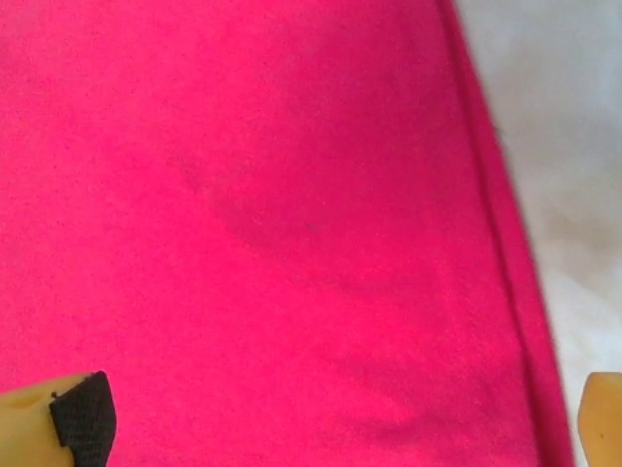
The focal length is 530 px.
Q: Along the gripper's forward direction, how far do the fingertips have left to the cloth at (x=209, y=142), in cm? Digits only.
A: 13.8
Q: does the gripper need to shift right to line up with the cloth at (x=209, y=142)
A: No
